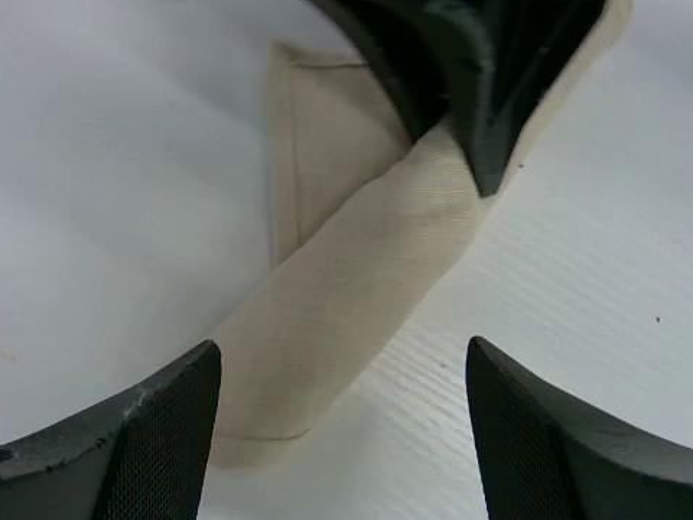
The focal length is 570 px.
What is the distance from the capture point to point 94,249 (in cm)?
22.4

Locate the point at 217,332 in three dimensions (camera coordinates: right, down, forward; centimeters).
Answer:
(-4.7, 2.7, 20.5)

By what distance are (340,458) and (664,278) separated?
15.9 cm

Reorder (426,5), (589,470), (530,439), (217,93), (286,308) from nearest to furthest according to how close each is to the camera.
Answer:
(589,470) < (530,439) < (426,5) < (286,308) < (217,93)

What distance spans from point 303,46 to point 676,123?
17.9 cm

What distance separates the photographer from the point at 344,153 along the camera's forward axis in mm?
247

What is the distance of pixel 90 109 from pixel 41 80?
0.085 feet

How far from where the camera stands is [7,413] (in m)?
0.202

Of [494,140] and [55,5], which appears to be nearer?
[494,140]

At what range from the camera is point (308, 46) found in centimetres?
26.3

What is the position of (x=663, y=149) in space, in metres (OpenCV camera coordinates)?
(0.148, -0.051, 0.264)

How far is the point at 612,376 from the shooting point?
22.9cm

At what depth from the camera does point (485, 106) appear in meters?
0.185

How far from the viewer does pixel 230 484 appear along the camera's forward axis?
202 millimetres

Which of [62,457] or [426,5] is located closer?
[62,457]

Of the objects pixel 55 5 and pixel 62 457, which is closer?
pixel 62 457

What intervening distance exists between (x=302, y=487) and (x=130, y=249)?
0.114 metres

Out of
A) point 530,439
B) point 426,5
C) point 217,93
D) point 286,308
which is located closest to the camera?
point 530,439

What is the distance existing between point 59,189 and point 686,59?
0.298m

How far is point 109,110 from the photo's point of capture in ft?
0.799

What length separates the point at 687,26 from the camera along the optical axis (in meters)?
0.288

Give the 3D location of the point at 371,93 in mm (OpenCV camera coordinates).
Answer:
(11, -75, 257)

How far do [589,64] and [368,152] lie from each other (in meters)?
0.118
